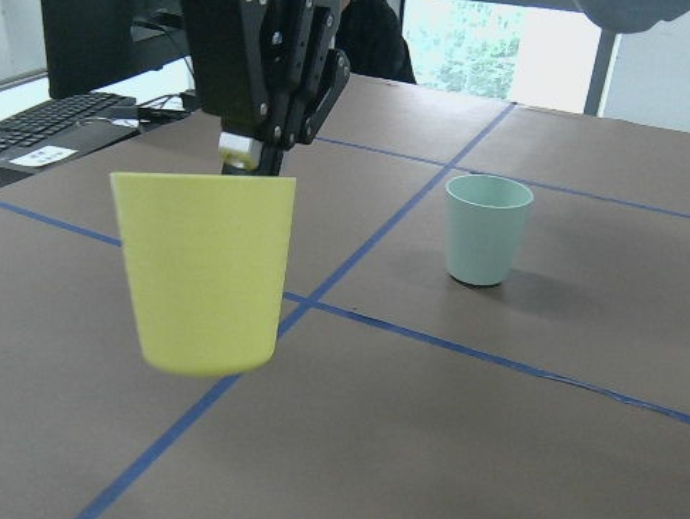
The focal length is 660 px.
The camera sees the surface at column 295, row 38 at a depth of 32.8 cm.
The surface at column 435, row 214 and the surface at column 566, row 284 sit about 18.4 cm from each other.
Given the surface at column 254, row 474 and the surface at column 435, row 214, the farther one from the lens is the surface at column 435, row 214.
